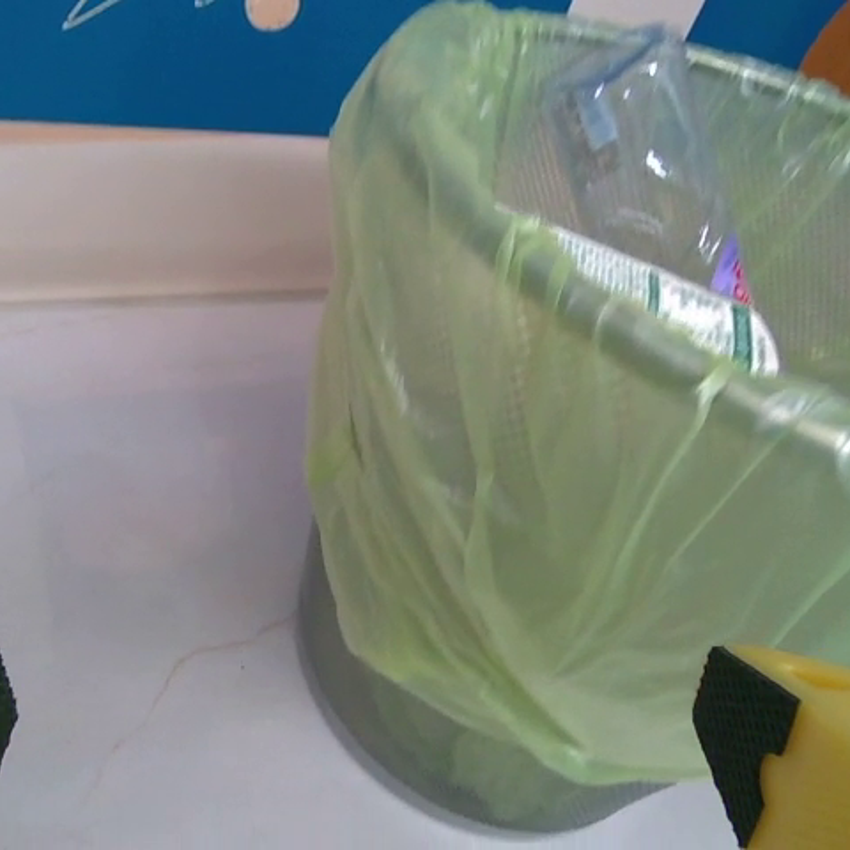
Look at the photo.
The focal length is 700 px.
### Left/right offset of the hairline crack @ (179, 661) with respect to the end effector, in millimeters?
The lateral shift required before the jaws line up with the hairline crack @ (179, 661) is 82 mm to the left.

### Left/right offset of the translucent lime-green bag @ (514, 533) with respect to the end effector, in millimeters?
The lateral shift required before the jaws line up with the translucent lime-green bag @ (514, 533) is 41 mm to the right.

### Give the along-axis distance from the fingertip plane to the translucent lime-green bag @ (514, 533). (in millimeters)
In the pointing direction, the distance still to close between the jaws and the translucent lime-green bag @ (514, 533) is 71 mm.

### how far in front of the tool tip is the hairline crack @ (179, 661), along the approach
(in millimeters)
Projected onto the approach axis, the distance from the fingertips to the hairline crack @ (179, 661) comes to 194 mm.

